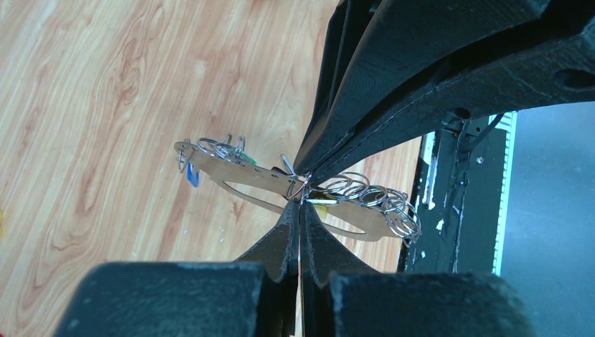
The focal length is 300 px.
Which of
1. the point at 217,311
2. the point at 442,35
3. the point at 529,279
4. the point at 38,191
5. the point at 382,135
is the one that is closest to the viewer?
the point at 217,311

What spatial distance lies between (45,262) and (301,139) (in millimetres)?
301

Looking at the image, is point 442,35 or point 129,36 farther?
point 129,36

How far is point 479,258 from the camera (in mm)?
384

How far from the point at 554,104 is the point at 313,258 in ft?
0.230

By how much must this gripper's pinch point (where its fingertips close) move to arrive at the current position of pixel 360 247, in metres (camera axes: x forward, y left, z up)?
(0.215, -0.071, -0.074)

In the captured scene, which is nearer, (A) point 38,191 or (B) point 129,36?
(A) point 38,191

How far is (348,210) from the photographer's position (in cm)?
16.4

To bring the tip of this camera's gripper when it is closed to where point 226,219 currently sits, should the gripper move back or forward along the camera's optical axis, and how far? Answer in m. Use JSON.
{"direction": "forward", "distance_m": 0.195}

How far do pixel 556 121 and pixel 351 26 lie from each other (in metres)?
0.474

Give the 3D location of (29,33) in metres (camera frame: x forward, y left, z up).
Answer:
(0.339, 0.309, 0.156)

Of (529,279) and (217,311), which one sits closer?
(217,311)

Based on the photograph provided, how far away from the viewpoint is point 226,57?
0.373m

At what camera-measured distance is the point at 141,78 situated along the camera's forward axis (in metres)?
0.352

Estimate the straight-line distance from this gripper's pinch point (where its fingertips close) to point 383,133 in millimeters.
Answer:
59

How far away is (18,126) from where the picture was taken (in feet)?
1.062

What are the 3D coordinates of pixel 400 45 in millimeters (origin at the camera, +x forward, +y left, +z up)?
(73, -24, 30)

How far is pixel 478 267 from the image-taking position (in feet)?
1.255

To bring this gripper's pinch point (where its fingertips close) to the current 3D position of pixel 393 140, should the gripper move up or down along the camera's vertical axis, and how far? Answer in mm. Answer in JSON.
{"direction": "up", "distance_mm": 29}

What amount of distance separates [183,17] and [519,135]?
47.7cm

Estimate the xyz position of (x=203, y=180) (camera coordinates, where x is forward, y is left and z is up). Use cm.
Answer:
(34.7, 11.4, -1.1)

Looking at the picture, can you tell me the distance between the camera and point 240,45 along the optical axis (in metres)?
0.378

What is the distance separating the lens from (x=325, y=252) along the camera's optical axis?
0.087m

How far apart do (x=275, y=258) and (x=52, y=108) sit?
380 mm

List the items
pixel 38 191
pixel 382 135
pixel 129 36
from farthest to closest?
pixel 129 36
pixel 38 191
pixel 382 135

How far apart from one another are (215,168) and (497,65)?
146 mm

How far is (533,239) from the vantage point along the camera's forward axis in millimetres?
402
